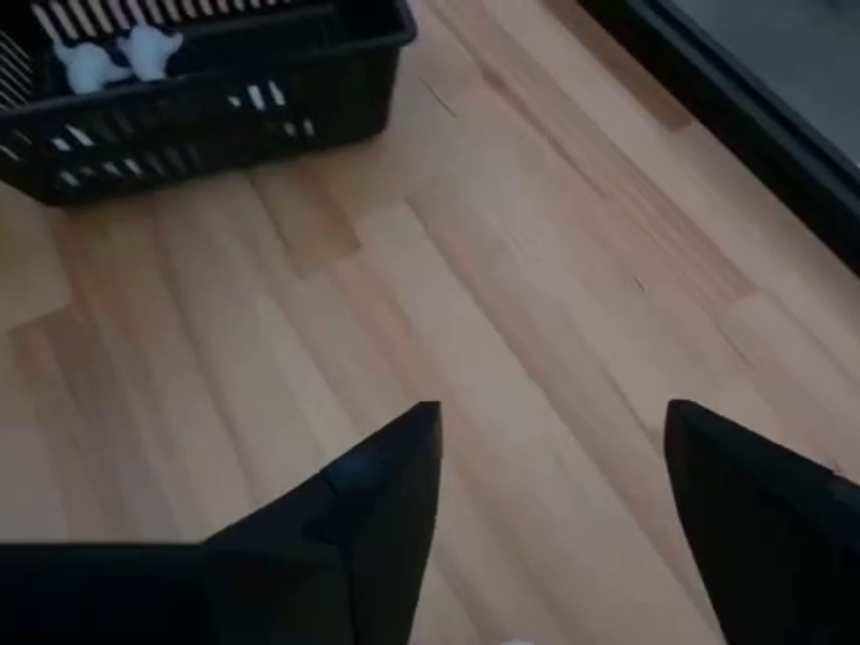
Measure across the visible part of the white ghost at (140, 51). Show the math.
Physical size ≈ 2.1 cm
Edge pixels: (119, 46), (167, 58)
Apparent size = √((167 - 119)² + (58 - 46)²) = 49 px
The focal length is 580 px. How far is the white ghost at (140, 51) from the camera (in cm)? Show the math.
Distance from the camera = focal length × physical size / apparent size = 580 × 2.1 / 49 = 24.9 cm
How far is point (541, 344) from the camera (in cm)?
20.5
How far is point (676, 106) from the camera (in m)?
0.264
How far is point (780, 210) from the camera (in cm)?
24.0
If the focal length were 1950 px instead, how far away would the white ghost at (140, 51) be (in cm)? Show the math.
Distance from the camera = focal length × physical size / apparent size = 1950 × 2.1 / 49 = 83.6 cm
